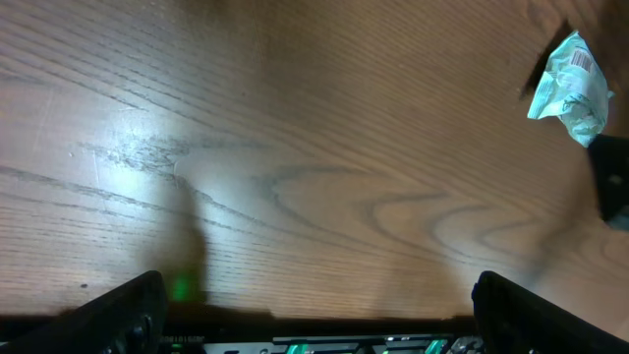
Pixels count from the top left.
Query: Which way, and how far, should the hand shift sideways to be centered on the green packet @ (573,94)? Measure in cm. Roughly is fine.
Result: 24 centimeters right
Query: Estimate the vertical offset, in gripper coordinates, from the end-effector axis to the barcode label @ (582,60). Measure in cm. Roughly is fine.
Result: 4 centimeters up
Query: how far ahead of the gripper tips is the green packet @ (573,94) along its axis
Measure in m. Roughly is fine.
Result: 0.23 meters
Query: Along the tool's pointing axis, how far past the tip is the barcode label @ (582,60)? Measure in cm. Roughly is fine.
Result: 24 centimeters
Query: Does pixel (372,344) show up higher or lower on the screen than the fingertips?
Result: lower
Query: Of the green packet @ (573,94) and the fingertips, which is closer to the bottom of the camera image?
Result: the fingertips
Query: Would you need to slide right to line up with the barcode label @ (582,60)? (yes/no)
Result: yes
